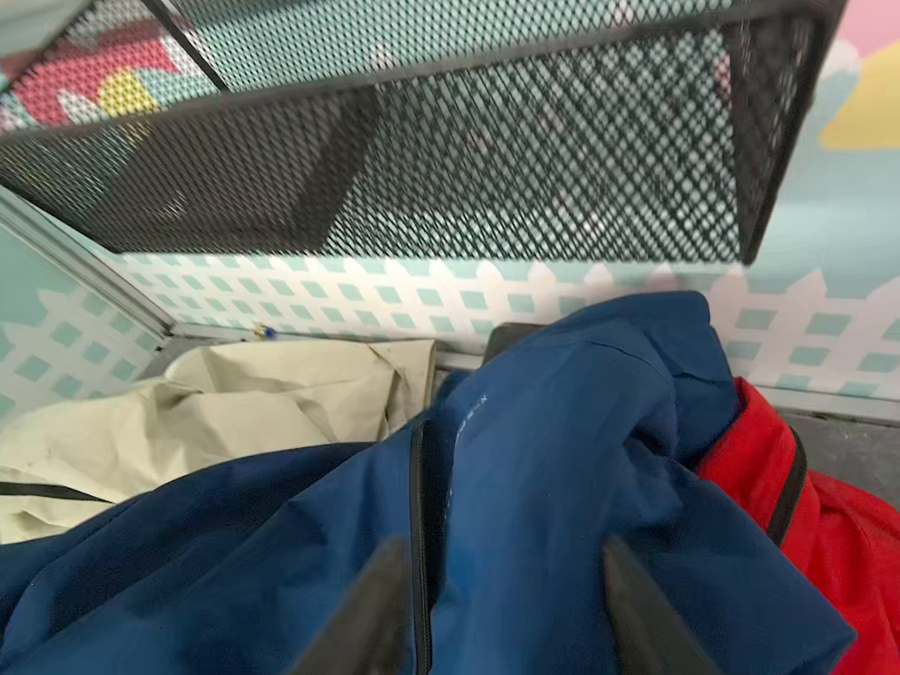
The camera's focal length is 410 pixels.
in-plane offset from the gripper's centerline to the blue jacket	left: 19 centimeters / down: 8 centimeters
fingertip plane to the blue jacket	3 centimeters
